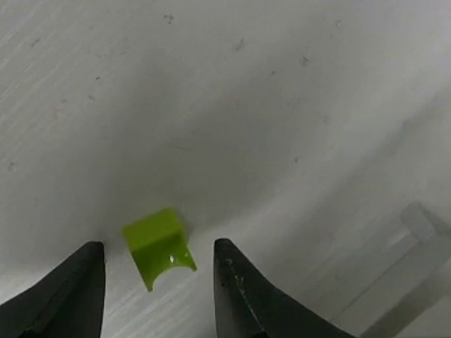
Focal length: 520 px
the lime-green lego distance (gripper tips) (centimeters) = 0.5
